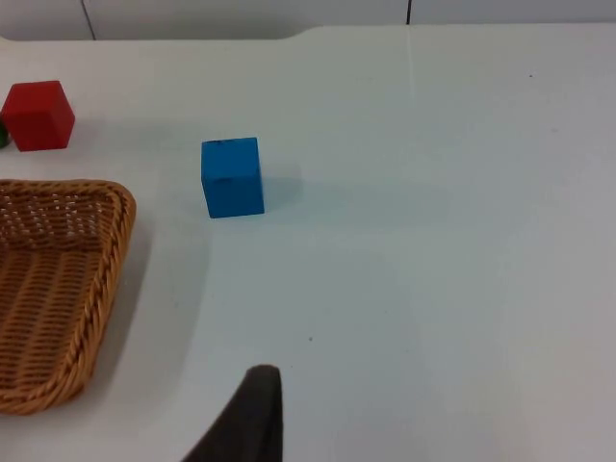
- estimated width of the blue cube (centimeters): 5.1
